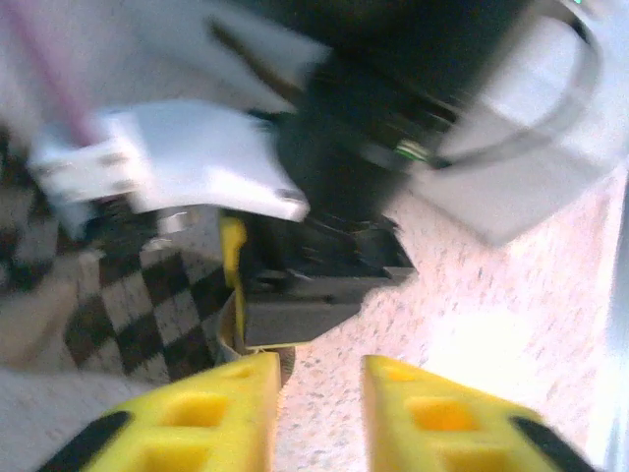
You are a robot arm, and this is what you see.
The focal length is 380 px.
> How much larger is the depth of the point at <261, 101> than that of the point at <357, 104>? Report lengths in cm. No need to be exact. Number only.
18
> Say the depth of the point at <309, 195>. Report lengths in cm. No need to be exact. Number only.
14
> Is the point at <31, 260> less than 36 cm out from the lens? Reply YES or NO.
YES
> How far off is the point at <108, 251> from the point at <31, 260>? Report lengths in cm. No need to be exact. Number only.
14
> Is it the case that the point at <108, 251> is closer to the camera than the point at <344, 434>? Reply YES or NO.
YES
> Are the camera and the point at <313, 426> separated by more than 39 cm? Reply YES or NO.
NO
